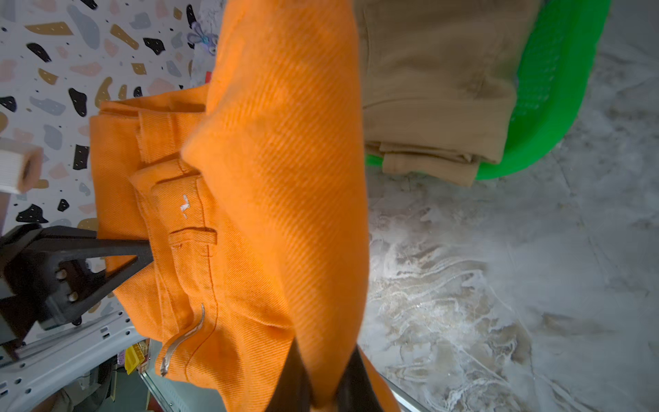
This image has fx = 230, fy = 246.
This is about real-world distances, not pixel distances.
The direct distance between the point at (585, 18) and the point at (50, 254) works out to 43.2 centimeters.
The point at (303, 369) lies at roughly 6.7 centimeters from the camera.
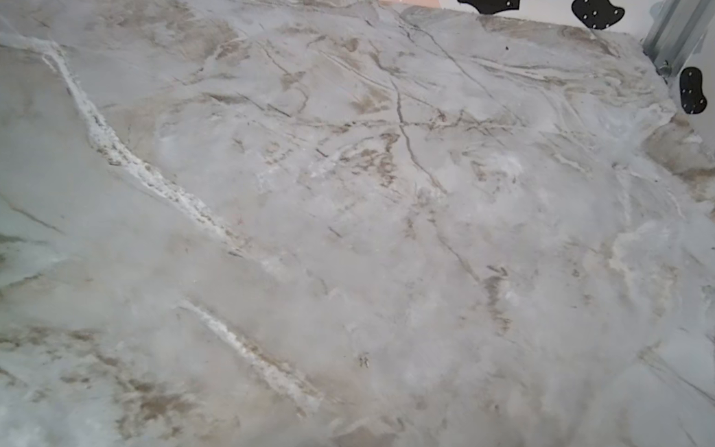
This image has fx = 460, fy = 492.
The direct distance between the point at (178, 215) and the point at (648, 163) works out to 27.1 centimeters.
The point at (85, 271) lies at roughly 19.4 centimeters from the camera.
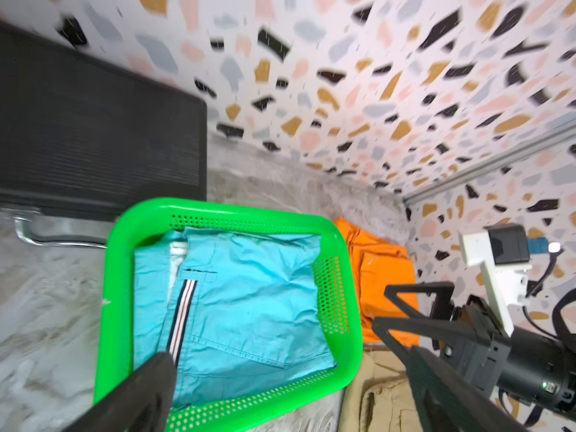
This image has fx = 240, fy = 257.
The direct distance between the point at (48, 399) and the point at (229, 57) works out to 46.0 centimeters.
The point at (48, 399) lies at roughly 27.2 centimeters from the camera.
